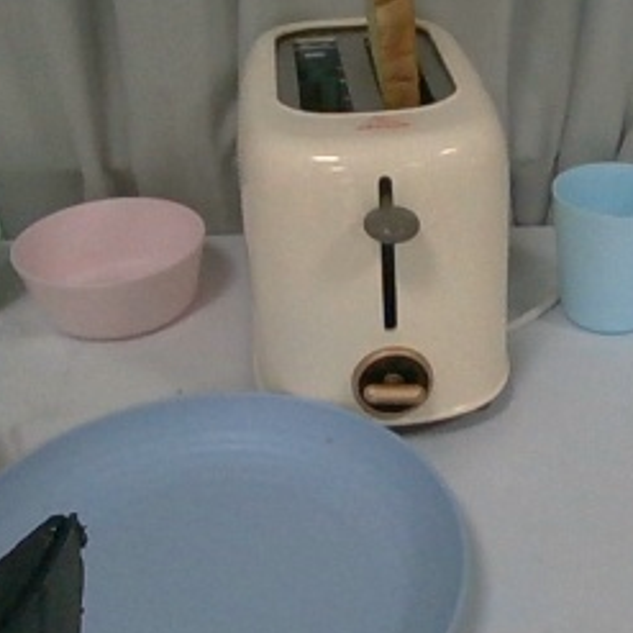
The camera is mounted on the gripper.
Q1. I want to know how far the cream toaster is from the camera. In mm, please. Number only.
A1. 448

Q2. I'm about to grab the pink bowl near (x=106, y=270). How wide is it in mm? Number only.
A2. 117

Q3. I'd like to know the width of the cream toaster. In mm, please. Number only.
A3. 126

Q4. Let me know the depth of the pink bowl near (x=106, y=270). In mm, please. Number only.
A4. 686

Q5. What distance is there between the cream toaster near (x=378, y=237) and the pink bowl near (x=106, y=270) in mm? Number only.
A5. 300

